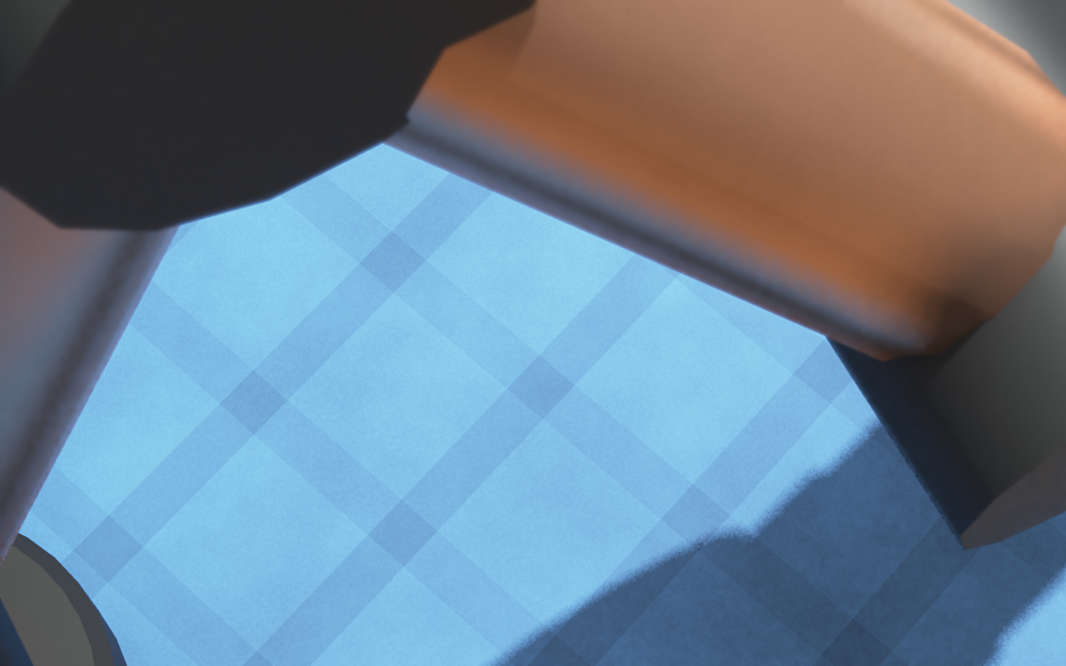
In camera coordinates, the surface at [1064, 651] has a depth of 23 inches.
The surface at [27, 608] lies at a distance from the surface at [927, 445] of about 10 inches.
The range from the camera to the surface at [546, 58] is 12 inches.
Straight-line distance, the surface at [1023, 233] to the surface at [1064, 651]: 9 inches.
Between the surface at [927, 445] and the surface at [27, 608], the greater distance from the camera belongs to the surface at [27, 608].
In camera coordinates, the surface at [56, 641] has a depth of 22 inches.
